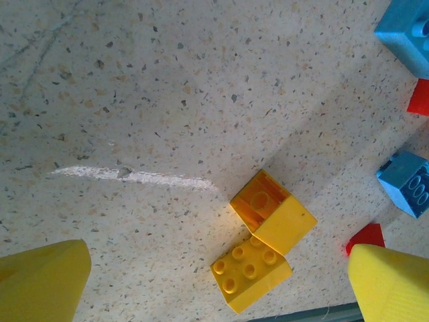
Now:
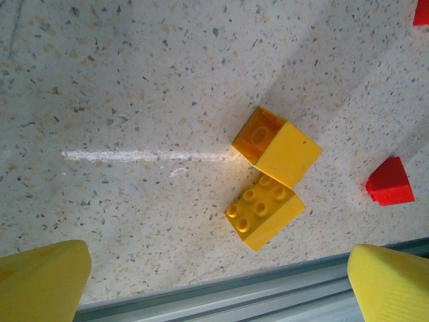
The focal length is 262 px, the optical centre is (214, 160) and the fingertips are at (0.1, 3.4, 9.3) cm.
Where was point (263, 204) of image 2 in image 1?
[253, 267]
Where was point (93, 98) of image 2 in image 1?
[100, 148]
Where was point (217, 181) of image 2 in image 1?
[209, 236]
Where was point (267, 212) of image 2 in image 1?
[256, 276]
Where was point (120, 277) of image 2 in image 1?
out of view
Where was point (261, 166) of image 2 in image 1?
[259, 235]
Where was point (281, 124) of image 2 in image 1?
[285, 196]
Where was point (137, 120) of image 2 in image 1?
[141, 172]
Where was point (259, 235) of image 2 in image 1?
[244, 298]
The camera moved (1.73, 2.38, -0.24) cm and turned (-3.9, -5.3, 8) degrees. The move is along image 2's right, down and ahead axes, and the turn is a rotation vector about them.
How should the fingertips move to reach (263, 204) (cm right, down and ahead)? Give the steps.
Match in image 1: (253, 267)
Lens distortion: small
Without the rotation = (253, 267) rotated by (3.9, 5.3, -8) degrees = (290, 241)
Disparity in y = 241 − 204 = 37 px
Pixels from centre = 241 − 160 = 81 px
Depth = (focal length × move down − pixels from centre × move ahead) / disparity = (262 × 2.38 − 81 × (-0.24)) / 37 = (623.56 − (-19.44)) / 37 = 643 / 37 = 17.4 cm
Right of the camera = (x − centre x) × depth / focal length = (263 − 214) × 17.4 / 262 = 3.3 cm
Down from the camera = (y − centre y) × depth / focal length = (204 − 160) × 17.4 / 262 = 2.9 cm
From the fingertips = (right, down, depth) − fingertips = (3.3, 2.9, 17.4) − (0.1, 3.4, 9.3) = (3.2, -0.5, 8.1) cm
Would the fingertips close on that exact spot? no
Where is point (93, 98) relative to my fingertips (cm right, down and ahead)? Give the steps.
Match in image 1: (100, 148)
Lens distortion: small
Without the rotation = (100, 148) rotated by (3.9, 5.3, -8) degrees = (126, 145)
Disparity in y = 145 − 98 = 47 px
Pixels from centre = 145 − 160 = -15 px
Depth = (focal length × move down − pixels from centre × move ahead) / disparity = (262 × 2.38 − (-15) × (-0.24)) / 47 = (623.56 − 3.6) / 47 = 619.96 / 47 = 13.2 cm
Right of the camera = (x − centre x) × depth / focal length = (93 − 214) × 13.2 / 262 = -6.1 cm
Down from the camera = (y − centre y) × depth / focal length = (98 − 160) × 13.2 / 262 = -3.1 cm
From the fingertips = (right, down, depth) − fingertips = (-6.1, -3.1, 13.2) − (0.1, 3.4, 9.3) = (-6.2, -6.5, 3.9) cm
Would the fingertips close on that exact spot? no
